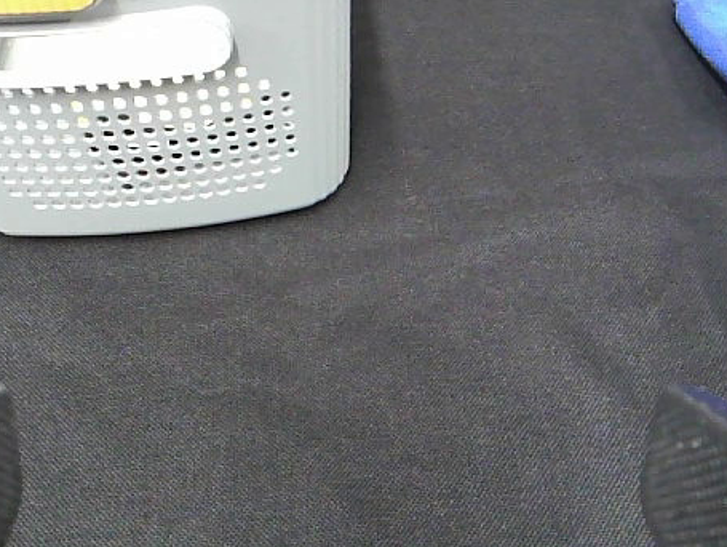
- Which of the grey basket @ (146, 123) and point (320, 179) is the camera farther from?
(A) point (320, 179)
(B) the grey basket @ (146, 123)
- (A) point (320, 179)
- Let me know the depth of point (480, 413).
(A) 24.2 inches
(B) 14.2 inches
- (B) 14.2 inches
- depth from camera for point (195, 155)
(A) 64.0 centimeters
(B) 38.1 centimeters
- (B) 38.1 centimeters
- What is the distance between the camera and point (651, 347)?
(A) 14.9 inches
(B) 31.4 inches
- (A) 14.9 inches
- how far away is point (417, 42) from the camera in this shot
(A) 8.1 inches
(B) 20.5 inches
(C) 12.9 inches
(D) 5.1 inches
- (B) 20.5 inches
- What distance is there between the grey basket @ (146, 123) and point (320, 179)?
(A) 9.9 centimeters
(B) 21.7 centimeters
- (A) 9.9 centimeters
